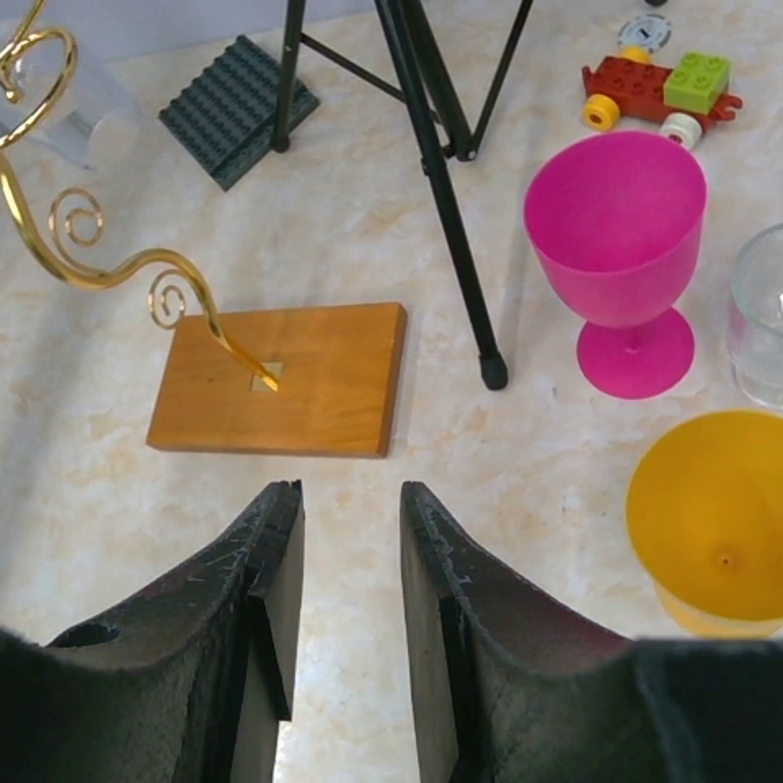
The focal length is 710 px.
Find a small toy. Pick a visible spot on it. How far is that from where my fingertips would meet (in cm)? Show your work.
Where the fingertips would meet: pixel (346, 493), depth ≈ 14.9 cm
Small toy: pixel (674, 97), depth ≈ 49.0 cm
Ahead = object depth − fingertip depth = 49.0 − 14.9 = 34.1 cm
Right of the fingertips ≈ 22.0 cm
Down from the fingertips ≈ -23.0 cm
Total distance = √(ahead² + right² + down²) = √(34.1² + 22.0² + (-23.0)²) = 46.6 cm
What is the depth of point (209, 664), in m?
0.06
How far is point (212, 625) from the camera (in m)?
0.07
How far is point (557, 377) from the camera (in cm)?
49.1
